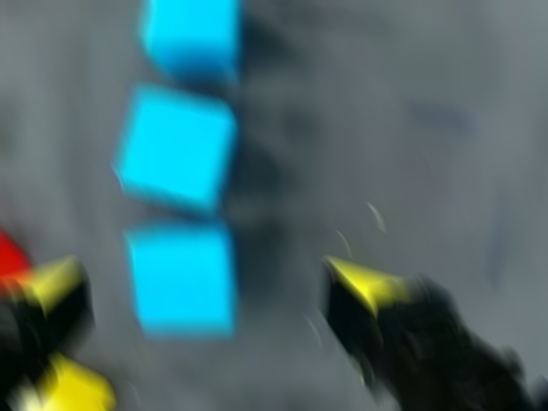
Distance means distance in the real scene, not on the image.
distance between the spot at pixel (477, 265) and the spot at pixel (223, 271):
11.9 cm
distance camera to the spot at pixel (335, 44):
12.2 cm
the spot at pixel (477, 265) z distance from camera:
13.4 cm
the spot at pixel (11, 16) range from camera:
10.9 cm
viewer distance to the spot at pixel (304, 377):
13.1 cm
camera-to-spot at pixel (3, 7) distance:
10.7 cm
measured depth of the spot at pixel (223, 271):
9.5 cm
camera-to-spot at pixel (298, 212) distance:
12.6 cm
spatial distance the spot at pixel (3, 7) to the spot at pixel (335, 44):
17.6 cm
